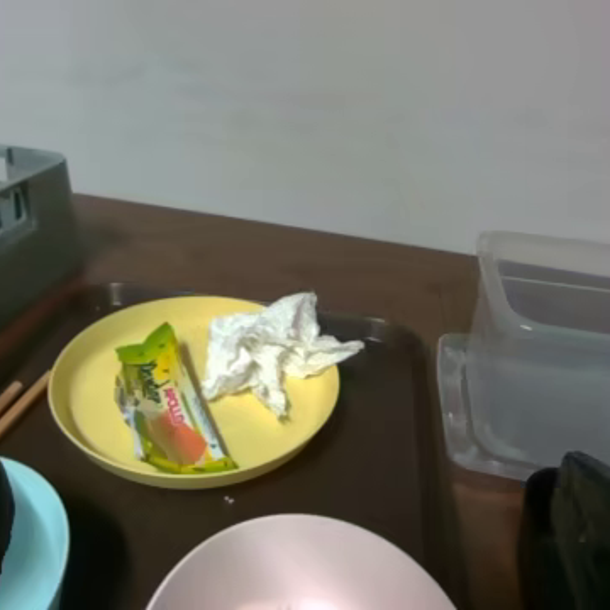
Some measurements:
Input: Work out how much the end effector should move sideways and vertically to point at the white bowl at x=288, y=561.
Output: Just 0.7 centimeters to the right and 12.5 centimeters down.
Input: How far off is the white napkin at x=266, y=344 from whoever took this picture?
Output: I'd estimate 37.8 centimeters.
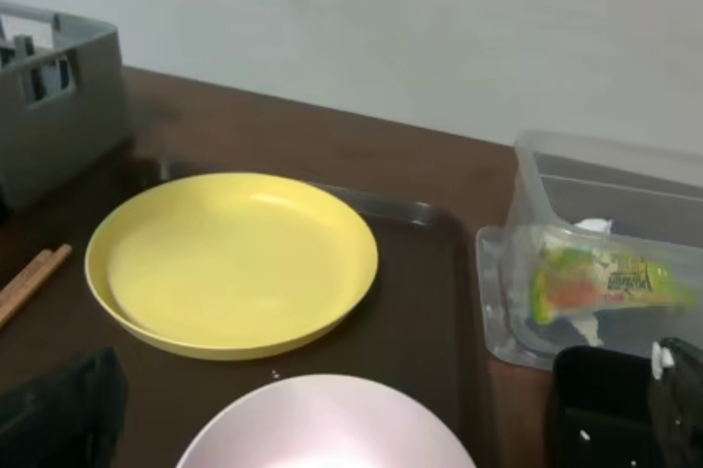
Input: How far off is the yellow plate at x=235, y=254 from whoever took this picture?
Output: I'd estimate 37.2 centimeters.
